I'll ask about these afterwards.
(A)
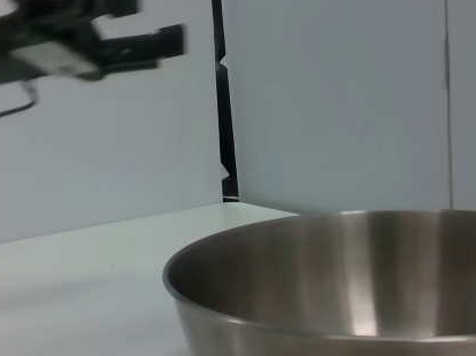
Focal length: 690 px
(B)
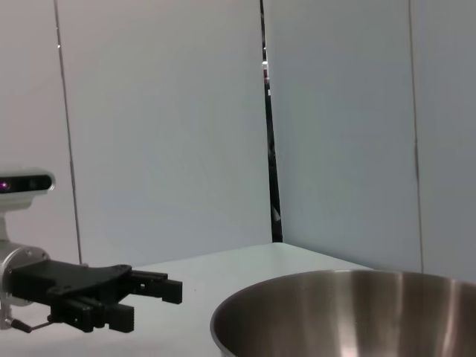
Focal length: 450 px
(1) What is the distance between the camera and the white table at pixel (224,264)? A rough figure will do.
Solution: 852 mm.
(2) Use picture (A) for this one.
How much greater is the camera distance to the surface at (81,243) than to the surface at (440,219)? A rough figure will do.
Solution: 400 mm.
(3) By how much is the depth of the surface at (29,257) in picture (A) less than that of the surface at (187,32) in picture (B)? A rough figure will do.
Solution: 115 mm.
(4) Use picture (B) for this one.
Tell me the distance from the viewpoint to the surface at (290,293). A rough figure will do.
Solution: 411 mm.
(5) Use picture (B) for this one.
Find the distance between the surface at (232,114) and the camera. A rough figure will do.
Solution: 942 mm.
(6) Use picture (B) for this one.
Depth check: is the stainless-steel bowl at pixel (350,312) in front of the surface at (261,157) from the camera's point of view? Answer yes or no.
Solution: Yes.
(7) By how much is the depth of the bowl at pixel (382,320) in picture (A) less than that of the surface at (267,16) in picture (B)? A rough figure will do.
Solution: 533 mm.
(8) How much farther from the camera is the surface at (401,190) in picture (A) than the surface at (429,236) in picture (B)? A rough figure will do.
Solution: 103 mm.
